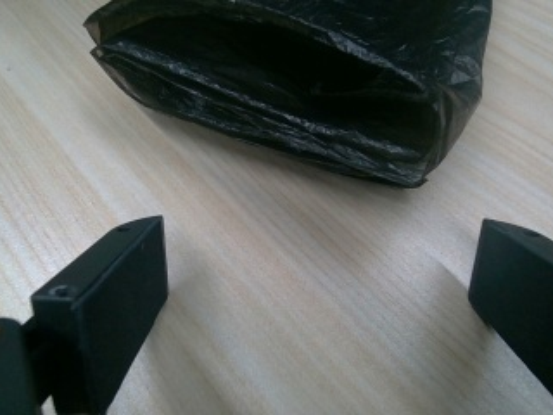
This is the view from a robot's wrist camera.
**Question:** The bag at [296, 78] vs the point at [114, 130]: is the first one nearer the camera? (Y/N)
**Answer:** Y

